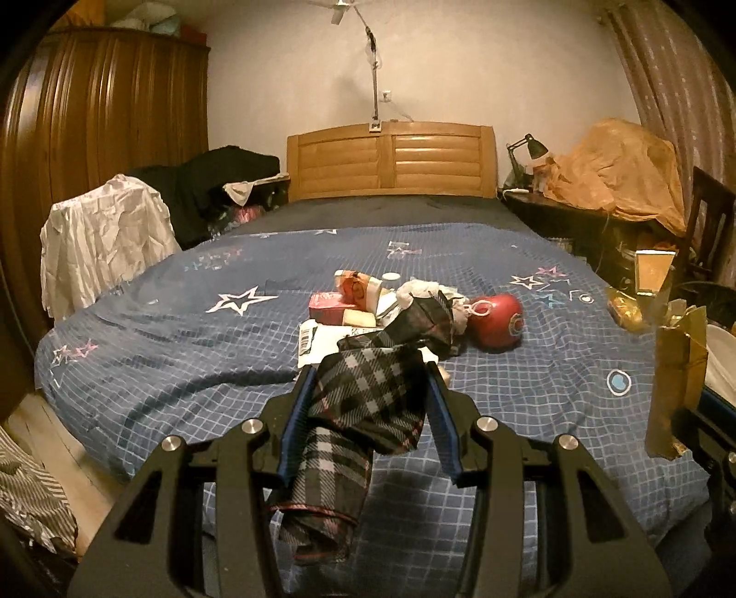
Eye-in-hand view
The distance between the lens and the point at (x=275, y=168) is 186.7 cm.
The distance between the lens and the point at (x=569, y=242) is 114.6 cm.
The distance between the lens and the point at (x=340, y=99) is 161.0 cm.
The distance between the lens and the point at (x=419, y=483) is 17.5 cm.
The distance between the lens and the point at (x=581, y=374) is 25.0 cm.
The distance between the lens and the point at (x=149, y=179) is 121.0 cm.
